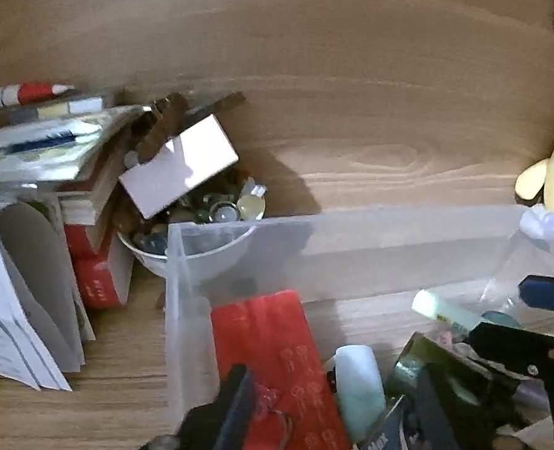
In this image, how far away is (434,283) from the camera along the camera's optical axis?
0.28 meters

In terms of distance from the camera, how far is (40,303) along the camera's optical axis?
179 millimetres

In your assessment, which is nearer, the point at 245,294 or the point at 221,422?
the point at 221,422

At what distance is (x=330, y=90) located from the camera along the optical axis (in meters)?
0.29

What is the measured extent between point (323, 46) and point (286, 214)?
0.15m

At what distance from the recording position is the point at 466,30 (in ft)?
0.87

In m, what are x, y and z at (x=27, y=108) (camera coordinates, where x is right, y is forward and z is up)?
(-0.180, 0.222, 0.088)

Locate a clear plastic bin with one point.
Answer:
(337,222)

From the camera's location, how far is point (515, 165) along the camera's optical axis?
13.79 inches

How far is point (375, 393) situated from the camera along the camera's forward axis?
0.17 meters

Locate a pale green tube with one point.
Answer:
(437,306)

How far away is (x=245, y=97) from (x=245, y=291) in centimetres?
14.8

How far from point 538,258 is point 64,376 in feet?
1.14

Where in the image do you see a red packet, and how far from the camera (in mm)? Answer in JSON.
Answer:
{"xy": [275, 347], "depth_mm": 196}

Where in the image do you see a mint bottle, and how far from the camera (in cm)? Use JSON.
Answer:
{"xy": [359, 390], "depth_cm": 17.6}

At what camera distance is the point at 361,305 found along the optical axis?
10.48 inches

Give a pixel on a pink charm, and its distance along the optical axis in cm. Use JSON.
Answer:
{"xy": [265, 398], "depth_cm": 17.2}

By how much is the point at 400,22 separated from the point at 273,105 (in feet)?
0.40

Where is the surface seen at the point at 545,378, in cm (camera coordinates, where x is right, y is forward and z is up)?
(10.0, 10.9, -5.6)

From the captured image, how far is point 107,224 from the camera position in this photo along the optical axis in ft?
0.78

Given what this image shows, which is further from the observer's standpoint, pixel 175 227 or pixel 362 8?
pixel 362 8

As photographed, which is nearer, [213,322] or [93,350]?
[213,322]
